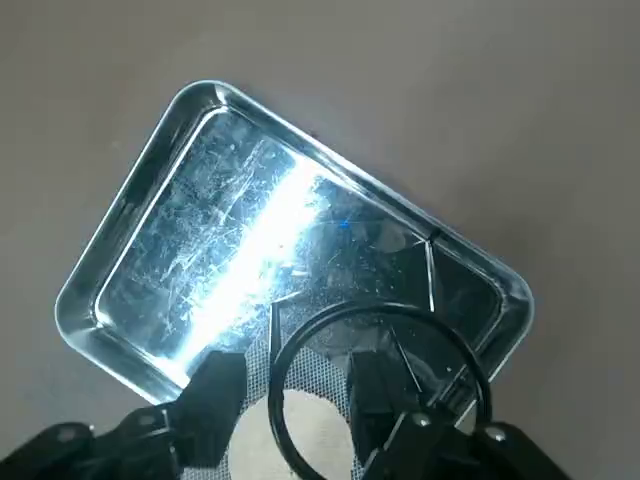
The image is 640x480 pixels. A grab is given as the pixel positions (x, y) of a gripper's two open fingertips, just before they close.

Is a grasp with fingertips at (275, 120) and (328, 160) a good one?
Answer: No

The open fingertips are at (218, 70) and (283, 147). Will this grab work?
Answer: No

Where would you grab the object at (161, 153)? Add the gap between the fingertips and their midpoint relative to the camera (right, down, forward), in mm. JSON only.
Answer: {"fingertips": [[283, 168], [321, 112]], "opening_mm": 44, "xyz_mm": [-14, -68, 254]}

